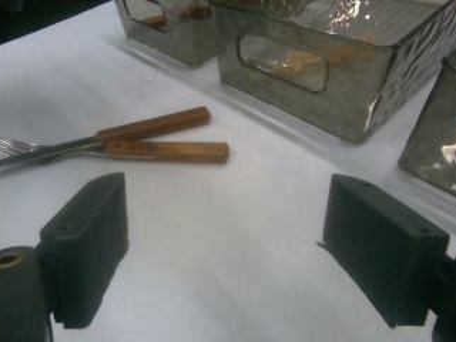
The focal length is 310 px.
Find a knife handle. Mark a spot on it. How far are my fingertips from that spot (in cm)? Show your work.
Where the fingertips would meet: pixel (222, 189), depth ≈ 11.2 cm
Knife handle: pixel (185, 118), depth ≈ 26.3 cm
Forward = object depth − fingertip depth = 26.3 − 11.2 = 15.1 cm
Right of the fingertips ≈ -1.9 cm
Down from the fingertips ≈ -5.1 cm
Distance = √(forward² + right² + down²) = √(15.1² + (-1.9)² + (-5.1)²) = 16.1 cm
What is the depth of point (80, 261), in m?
0.066
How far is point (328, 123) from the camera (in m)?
0.231
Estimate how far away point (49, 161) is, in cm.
26.5
